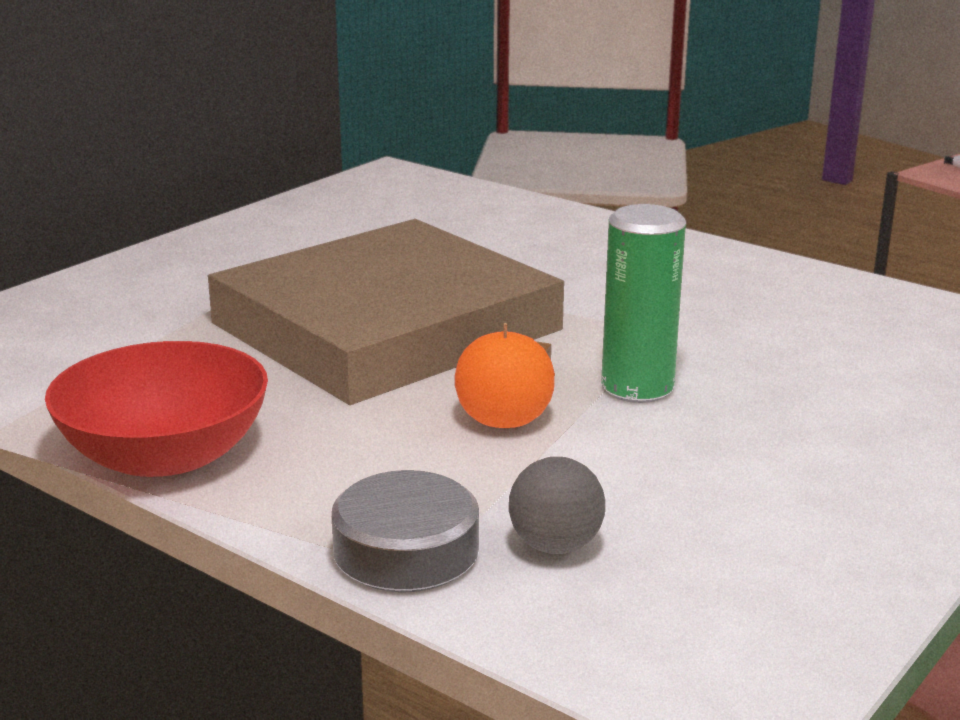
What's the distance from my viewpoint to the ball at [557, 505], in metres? 0.786
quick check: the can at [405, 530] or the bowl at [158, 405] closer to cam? can
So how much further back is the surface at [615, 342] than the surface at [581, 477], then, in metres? 0.185
